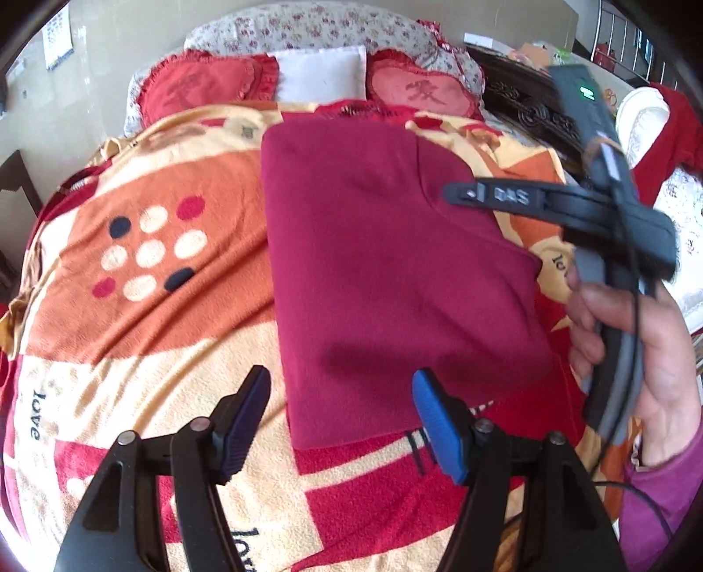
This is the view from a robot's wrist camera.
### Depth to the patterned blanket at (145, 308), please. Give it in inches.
The patterned blanket at (145, 308) sits about 7.9 inches away.

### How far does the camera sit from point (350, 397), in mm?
Its depth is about 141 millimeters.

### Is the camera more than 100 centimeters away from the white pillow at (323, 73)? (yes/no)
No

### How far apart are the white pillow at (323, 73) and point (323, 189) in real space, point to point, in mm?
I'd say 653 millimeters.

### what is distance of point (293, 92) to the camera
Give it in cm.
Roughly 53.9 centimeters from the viewpoint.

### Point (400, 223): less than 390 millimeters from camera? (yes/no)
Yes

